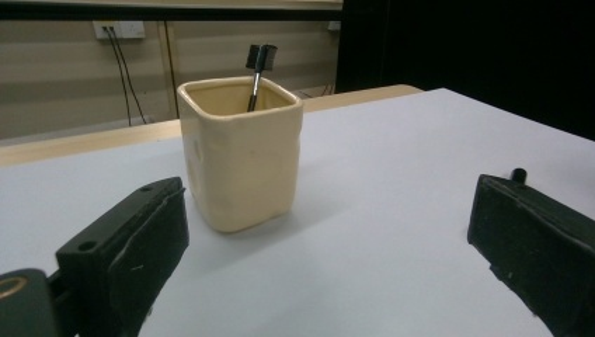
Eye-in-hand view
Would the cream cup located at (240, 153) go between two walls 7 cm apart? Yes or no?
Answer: No.
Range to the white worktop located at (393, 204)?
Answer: 31.2 cm.
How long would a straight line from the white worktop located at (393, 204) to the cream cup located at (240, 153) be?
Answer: 17.5 cm.
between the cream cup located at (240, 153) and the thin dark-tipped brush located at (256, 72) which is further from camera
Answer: The thin dark-tipped brush.
